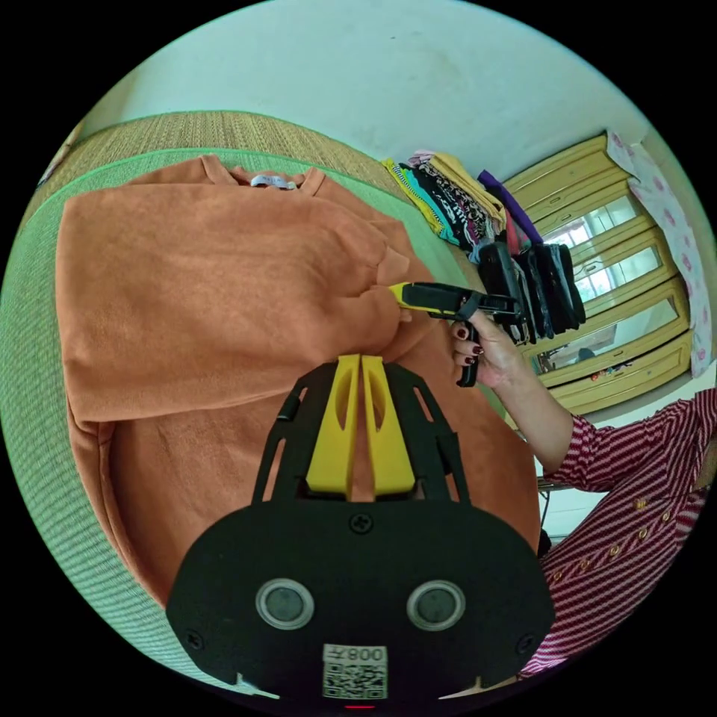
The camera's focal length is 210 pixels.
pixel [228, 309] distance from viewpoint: 13.0 cm
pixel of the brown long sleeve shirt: [209, 269]
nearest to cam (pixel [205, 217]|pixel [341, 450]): pixel [341, 450]
